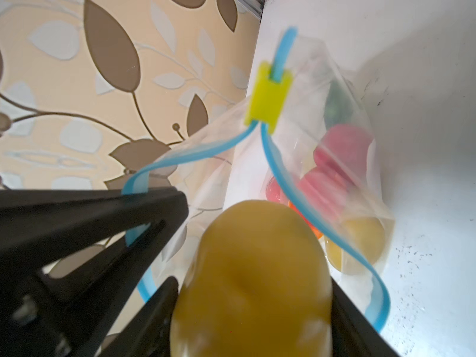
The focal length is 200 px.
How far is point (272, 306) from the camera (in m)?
0.064
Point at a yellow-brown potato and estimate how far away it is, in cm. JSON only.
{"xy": [254, 303], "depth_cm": 6.5}
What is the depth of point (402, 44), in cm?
23.7
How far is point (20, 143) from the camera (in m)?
0.342
